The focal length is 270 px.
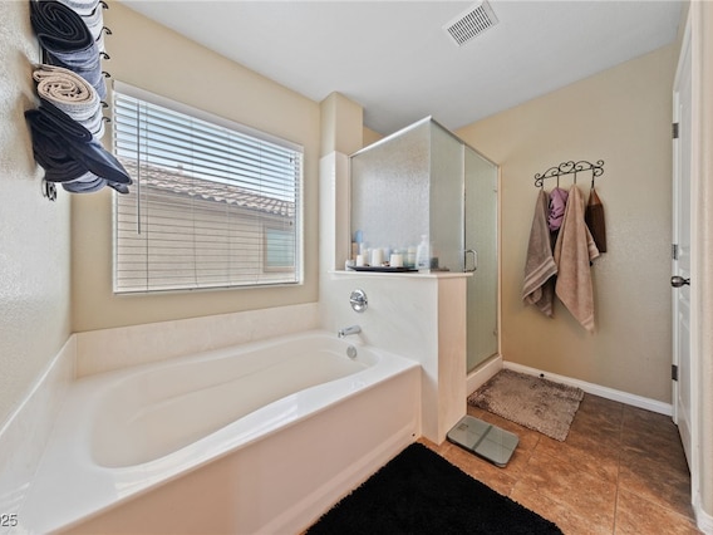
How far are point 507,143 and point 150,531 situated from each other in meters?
3.30

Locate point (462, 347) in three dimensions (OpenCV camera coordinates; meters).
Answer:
(0.68, 0.52, 1.76)

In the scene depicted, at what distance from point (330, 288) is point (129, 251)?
51.3 inches

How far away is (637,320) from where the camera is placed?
1971 mm

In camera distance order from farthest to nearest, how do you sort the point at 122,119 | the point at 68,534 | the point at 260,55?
the point at 260,55, the point at 122,119, the point at 68,534

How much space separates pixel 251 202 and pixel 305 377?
1319 mm

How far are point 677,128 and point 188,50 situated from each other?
301cm

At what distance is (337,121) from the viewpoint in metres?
2.21

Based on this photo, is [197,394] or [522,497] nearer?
[522,497]

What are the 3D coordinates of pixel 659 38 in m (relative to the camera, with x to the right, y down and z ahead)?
(1.94, -1.47, 1.81)

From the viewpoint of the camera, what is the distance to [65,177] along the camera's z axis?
0.88m

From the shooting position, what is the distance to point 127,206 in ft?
4.77

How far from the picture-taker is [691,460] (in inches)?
49.3

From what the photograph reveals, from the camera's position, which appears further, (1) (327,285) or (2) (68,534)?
(1) (327,285)

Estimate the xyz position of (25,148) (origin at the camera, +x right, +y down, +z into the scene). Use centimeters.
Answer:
(-98, -35, 76)

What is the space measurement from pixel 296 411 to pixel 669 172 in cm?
269

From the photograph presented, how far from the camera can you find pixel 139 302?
1490 mm

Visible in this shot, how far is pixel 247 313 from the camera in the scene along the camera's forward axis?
1891mm

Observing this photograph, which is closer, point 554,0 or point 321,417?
point 321,417

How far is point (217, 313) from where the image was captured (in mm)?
1770

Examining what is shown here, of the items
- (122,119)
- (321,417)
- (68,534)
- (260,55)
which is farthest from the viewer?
(260,55)

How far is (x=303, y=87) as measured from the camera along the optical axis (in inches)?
83.3

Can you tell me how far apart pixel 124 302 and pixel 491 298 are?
2738mm
